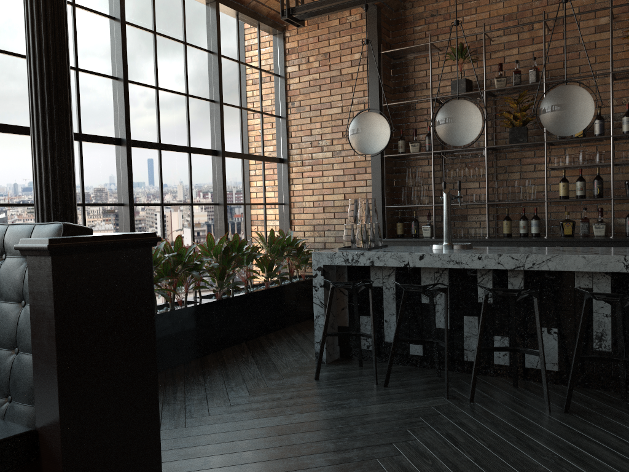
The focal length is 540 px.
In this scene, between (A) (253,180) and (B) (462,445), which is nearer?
(B) (462,445)

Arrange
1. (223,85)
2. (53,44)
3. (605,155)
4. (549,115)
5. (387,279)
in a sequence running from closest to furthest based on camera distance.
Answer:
(53,44), (549,115), (387,279), (605,155), (223,85)

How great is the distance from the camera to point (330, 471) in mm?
2553

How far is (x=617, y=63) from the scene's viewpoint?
17.2 ft

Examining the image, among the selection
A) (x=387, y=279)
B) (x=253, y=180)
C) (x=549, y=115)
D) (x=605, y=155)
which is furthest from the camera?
(x=253, y=180)

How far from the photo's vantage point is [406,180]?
20.1 feet

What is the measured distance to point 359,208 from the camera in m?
4.49

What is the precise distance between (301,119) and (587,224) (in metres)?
3.37

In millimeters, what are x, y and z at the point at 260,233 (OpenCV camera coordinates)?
(-573, -23, 5804)

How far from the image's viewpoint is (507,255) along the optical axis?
11.8ft

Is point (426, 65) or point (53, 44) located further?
point (426, 65)

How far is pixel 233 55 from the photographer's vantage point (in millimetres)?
5975

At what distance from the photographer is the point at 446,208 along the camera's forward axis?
4.13 m

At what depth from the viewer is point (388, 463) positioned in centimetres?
261

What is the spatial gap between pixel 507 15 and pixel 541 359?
3.97 meters

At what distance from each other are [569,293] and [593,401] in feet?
2.23

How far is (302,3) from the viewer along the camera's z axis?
482 centimetres

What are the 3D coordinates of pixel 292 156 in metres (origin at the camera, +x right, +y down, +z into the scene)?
(-0.27, -0.98, 6.72)

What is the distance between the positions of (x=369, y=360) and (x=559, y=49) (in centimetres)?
368

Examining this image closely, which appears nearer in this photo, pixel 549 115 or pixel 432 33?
pixel 549 115

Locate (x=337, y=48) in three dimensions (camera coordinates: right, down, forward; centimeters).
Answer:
(27, -217, 632)

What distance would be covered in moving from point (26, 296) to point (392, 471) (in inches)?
68.8

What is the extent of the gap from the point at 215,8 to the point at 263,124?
1.37 m
